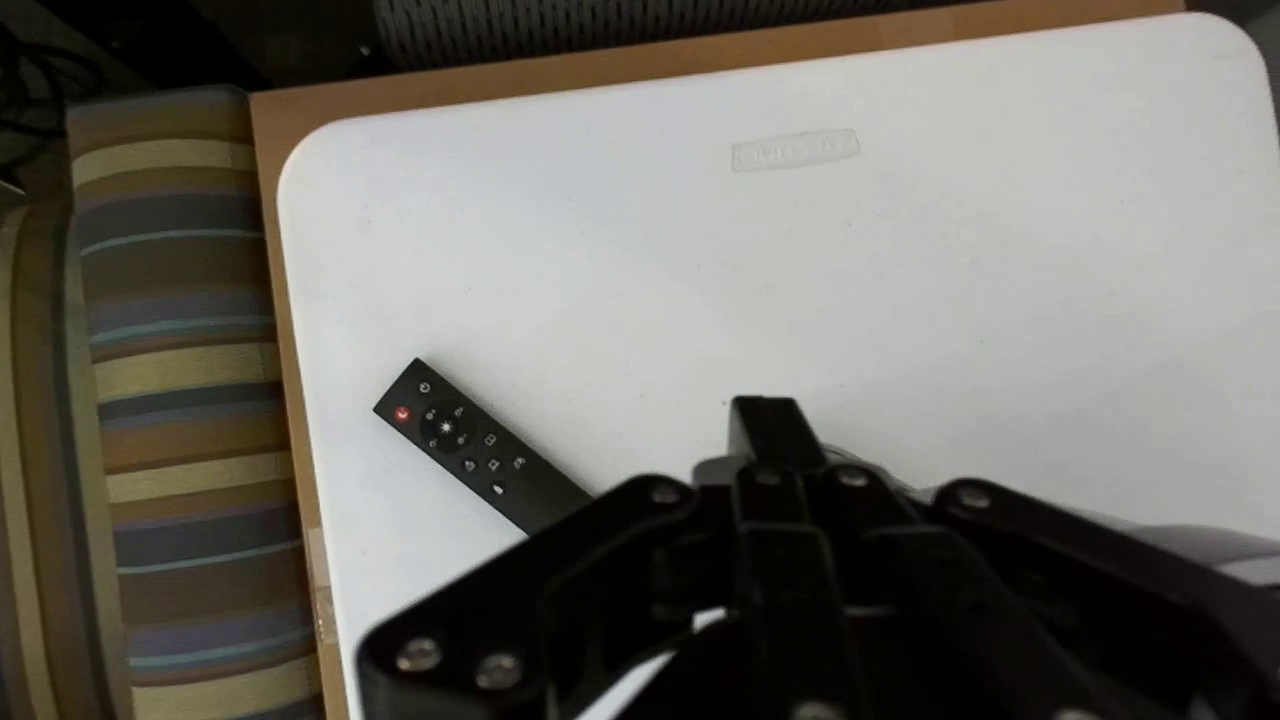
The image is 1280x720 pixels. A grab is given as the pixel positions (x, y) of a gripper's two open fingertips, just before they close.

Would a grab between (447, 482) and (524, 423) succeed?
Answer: Yes

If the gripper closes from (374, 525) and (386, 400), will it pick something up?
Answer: No

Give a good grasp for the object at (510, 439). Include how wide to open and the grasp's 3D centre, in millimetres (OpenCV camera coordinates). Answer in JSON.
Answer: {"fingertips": [[445, 488], [513, 406]], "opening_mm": 60, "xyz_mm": [-91, 47, 417]}

